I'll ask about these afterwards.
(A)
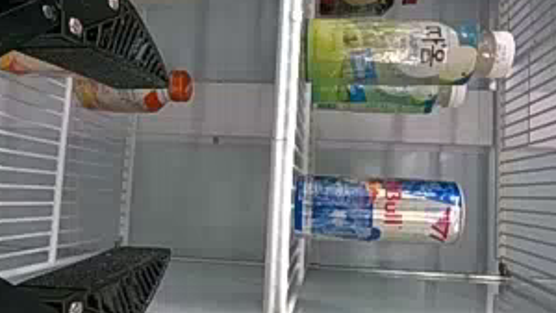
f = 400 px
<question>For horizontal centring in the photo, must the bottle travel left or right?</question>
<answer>Left</answer>
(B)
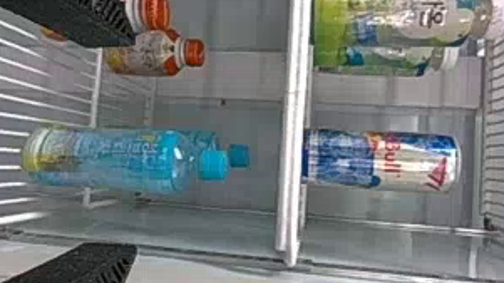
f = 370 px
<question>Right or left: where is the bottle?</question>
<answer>Left</answer>
